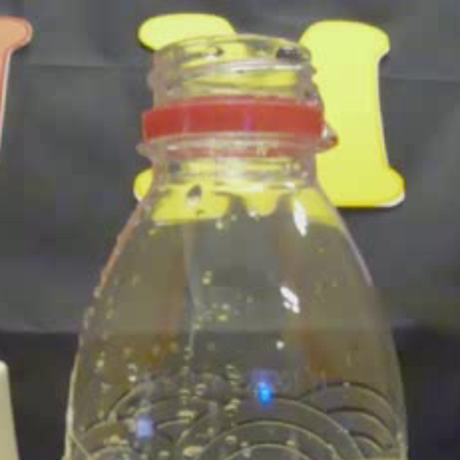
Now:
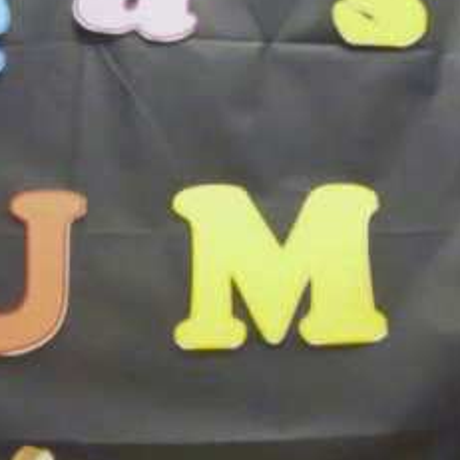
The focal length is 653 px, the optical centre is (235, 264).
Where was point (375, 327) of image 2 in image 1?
[389, 189]
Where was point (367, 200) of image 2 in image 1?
[376, 40]
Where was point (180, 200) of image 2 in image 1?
[148, 28]
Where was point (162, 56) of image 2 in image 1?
out of view
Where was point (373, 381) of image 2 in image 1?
[388, 259]
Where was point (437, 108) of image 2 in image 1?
out of view
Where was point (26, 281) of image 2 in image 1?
out of view
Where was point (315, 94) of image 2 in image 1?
out of view
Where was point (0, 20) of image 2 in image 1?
out of view
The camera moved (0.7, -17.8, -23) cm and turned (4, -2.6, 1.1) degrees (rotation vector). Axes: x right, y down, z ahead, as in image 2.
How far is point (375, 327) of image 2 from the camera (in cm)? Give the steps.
Same point in image 1: (389, 189)
Lens distortion: too large to triangulate
Depth by eye ≈ 104.7 cm
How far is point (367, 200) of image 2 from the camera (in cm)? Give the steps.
Same point in image 1: (376, 40)
Lens distortion: too large to triangulate
Depth by eye ≈ 108.6 cm
